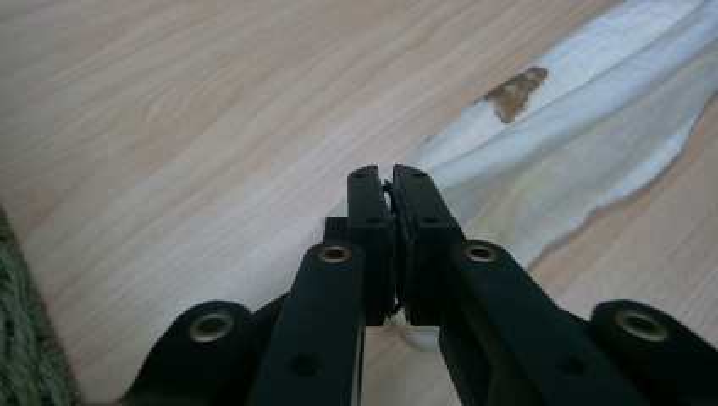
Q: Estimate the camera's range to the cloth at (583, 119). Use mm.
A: 174
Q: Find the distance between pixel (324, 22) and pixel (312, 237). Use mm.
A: 148
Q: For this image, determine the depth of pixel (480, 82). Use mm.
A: 204
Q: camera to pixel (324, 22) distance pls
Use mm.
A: 231
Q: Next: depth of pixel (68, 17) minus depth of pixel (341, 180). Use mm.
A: 63
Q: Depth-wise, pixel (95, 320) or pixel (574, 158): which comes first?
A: pixel (95, 320)
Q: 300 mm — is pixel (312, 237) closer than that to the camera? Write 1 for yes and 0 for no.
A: 1
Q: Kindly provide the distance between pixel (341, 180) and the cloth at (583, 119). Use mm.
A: 119
